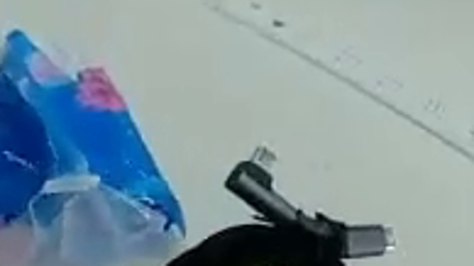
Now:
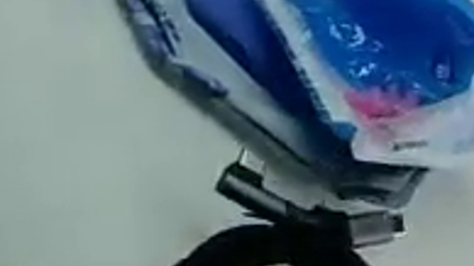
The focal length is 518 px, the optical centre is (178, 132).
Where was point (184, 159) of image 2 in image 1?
out of view
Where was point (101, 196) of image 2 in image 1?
out of view
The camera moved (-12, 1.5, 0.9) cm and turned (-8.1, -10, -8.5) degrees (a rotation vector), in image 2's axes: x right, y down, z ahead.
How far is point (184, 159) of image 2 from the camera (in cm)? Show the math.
Match in image 1: out of view, so can't triangulate
Depth by eye ≈ 20.0 cm
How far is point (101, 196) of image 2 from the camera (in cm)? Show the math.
Match in image 1: out of view, so can't triangulate
Depth by eye ≈ 18.4 cm
